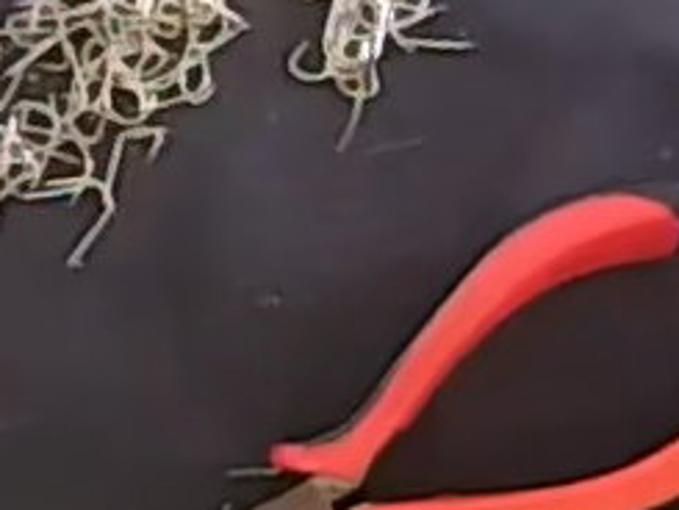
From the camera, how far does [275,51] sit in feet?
0.992

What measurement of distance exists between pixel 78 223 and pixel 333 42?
54 mm

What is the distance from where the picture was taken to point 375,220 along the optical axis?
0.974ft

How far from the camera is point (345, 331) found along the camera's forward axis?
0.294 meters

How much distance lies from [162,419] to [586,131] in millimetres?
89

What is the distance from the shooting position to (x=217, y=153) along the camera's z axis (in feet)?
0.979

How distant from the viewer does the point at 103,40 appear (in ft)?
0.987

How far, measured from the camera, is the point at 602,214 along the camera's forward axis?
0.930ft

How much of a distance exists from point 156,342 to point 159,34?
0.177 feet

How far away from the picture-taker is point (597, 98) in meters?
0.302

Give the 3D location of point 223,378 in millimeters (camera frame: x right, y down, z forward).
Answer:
(-20, 21, 294)

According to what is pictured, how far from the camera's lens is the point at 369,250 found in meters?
0.296

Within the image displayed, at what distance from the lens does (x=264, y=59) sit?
11.89 inches

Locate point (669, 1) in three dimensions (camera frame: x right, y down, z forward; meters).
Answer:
(0.058, -0.044, 0.305)

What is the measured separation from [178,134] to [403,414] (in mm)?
63

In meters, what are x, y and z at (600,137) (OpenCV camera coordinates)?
(0.045, -0.020, 0.301)

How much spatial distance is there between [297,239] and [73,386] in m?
0.046

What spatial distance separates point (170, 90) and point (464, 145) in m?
0.052
